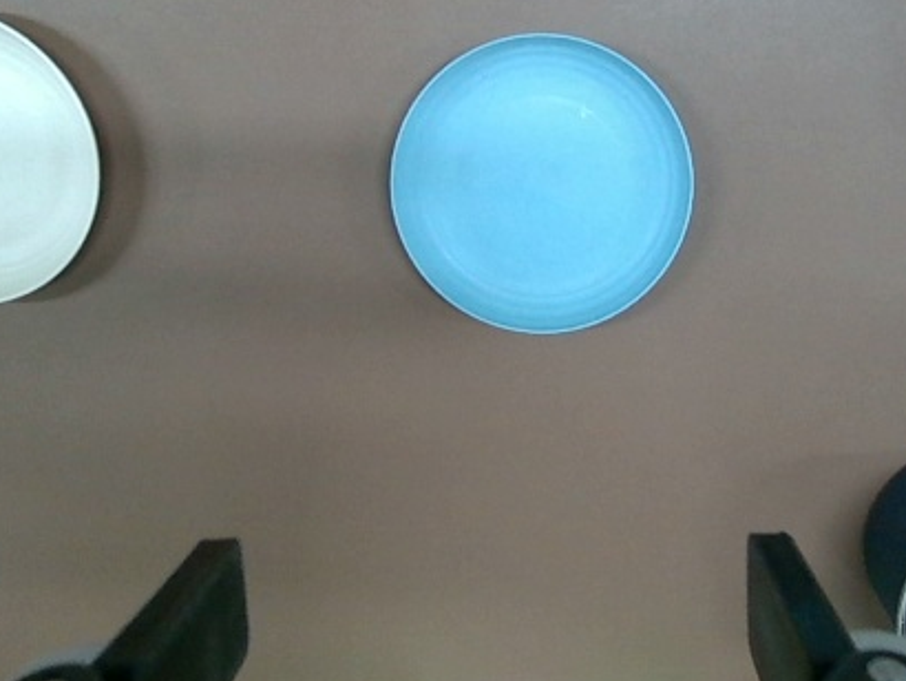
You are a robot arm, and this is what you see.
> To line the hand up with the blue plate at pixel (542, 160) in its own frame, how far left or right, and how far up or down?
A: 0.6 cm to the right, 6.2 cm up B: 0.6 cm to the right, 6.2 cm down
A
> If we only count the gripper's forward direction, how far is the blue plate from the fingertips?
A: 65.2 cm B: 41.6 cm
B
